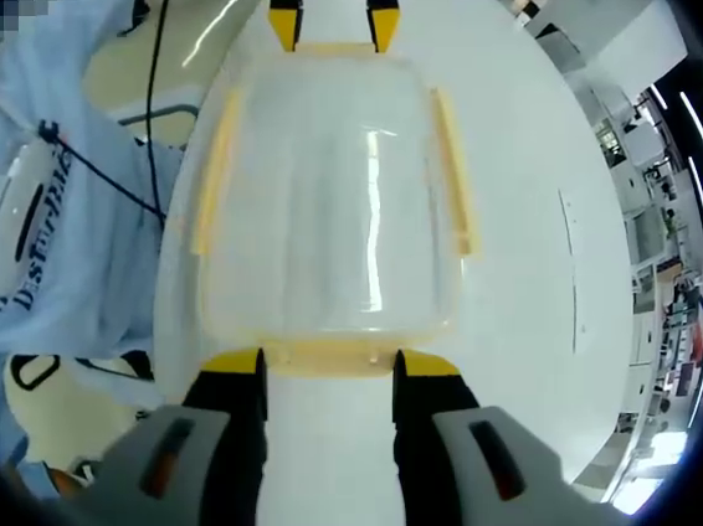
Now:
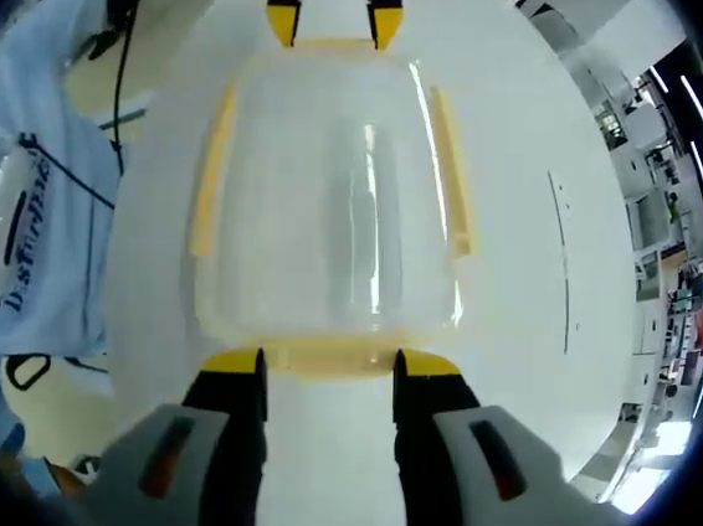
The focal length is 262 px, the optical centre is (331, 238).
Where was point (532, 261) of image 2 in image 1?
[545, 270]
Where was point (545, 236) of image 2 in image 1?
[556, 248]
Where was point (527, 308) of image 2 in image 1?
[541, 311]
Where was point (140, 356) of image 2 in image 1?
[195, 360]
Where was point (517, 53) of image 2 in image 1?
[529, 78]
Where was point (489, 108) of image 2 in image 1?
[509, 132]
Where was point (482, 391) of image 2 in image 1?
[507, 384]
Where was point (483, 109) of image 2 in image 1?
[504, 133]
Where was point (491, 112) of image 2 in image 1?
[510, 136]
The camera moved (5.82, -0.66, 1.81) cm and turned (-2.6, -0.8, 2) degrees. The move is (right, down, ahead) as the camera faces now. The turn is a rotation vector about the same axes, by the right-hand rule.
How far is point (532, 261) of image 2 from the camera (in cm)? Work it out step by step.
In image 1: (545, 270)
Lens distortion: too large to triangulate
Depth by eye: about 25.9 cm
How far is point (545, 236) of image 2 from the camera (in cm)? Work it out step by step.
In image 1: (556, 248)
Lens distortion: too large to triangulate
Depth by eye: about 27.5 cm
